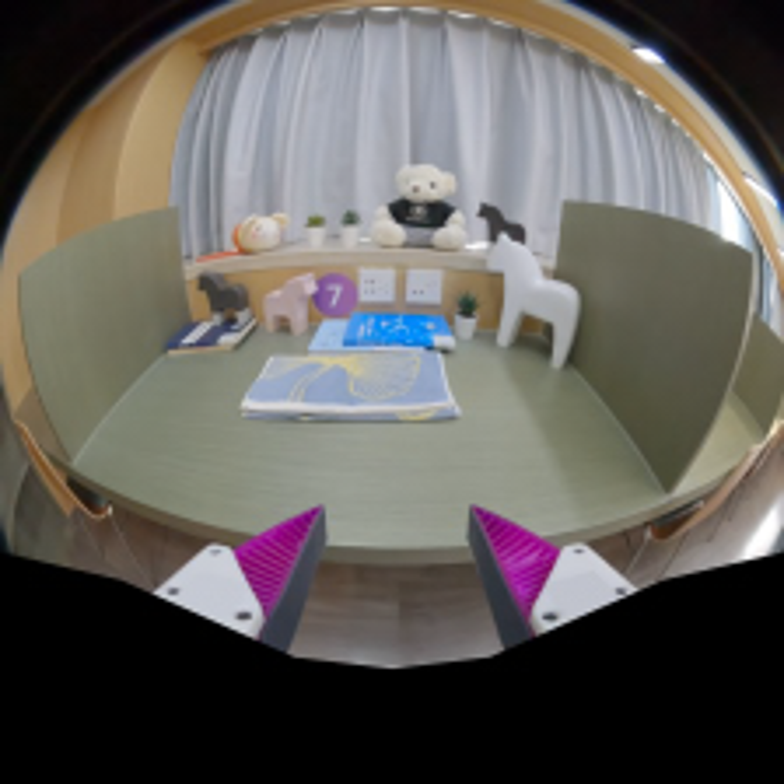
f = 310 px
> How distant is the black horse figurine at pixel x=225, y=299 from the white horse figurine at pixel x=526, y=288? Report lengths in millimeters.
723
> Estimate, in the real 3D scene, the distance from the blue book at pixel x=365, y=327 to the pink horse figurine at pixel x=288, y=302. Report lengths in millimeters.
195
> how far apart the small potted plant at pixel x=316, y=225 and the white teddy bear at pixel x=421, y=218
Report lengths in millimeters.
299
